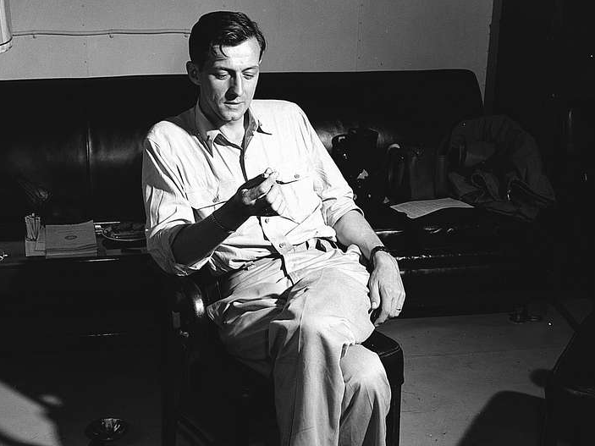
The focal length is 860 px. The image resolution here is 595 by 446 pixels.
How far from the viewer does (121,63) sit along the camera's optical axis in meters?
4.13

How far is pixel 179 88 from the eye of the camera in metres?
3.81

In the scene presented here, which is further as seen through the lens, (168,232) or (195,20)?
(195,20)

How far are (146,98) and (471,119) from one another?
4.74ft

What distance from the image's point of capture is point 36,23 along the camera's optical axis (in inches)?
157

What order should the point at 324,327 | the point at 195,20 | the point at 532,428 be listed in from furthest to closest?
the point at 195,20 > the point at 532,428 > the point at 324,327

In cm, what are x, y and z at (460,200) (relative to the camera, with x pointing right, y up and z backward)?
(69, 10, -368)

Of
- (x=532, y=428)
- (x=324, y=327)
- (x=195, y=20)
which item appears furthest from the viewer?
(x=195, y=20)

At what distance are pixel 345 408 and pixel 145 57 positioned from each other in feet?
8.43

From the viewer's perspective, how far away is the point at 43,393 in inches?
118

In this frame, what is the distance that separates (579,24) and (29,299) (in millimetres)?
2723

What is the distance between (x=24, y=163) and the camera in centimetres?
355

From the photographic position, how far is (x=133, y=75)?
3.97 metres

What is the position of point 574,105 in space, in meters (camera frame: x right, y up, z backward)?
(1.18, 0.50, -3.75)

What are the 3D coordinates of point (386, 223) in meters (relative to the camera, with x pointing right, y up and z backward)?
(0.36, 0.00, -3.51)

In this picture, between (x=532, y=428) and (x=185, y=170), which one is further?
(x=532, y=428)

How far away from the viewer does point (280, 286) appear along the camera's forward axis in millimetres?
2250

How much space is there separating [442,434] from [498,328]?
3.18 ft

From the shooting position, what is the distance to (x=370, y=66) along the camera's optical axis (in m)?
4.45

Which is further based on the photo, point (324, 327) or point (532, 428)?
point (532, 428)

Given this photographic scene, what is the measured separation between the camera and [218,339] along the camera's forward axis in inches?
87.8

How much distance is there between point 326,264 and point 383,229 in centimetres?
116

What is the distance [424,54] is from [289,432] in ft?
9.54
